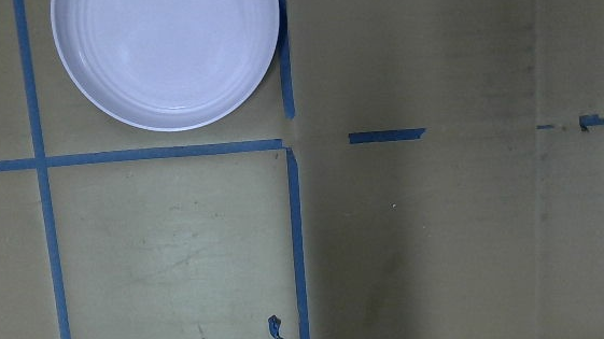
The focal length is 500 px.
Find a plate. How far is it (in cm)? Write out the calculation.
Location: (166, 12)
Edge pixels: (52, 29), (278, 29)
Size in pixels = 278 - 52 = 226 px
Actual size ≈ 19.8 cm
Distance = focal length × actual size / size in pixels = 500 × 19.8 / 226 = 43.8 cm
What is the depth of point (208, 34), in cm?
45.6
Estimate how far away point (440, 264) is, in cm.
49.9
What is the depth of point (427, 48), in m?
0.468
